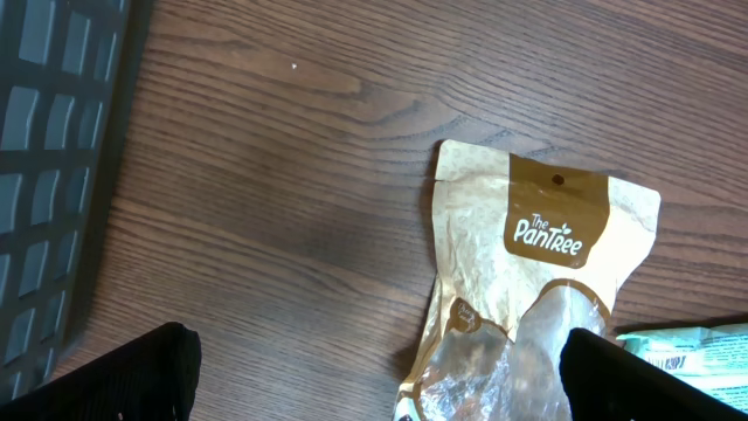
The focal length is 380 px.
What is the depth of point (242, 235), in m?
0.26
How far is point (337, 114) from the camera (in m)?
0.25
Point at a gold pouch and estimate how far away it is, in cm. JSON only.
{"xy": [546, 227], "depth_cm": 22.8}
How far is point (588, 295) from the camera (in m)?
0.25
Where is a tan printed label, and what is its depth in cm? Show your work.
Location: (559, 206)
Opposite edges: (542, 261), (563, 167)
Span in the image = √((563 − 542)² + (261 − 167)²) = 96 px
Real span ≈ 6.2 cm
Distance from the camera = focal length × real span ÷ span in the image = 380 × 6.2 ÷ 96 = 24.5 cm
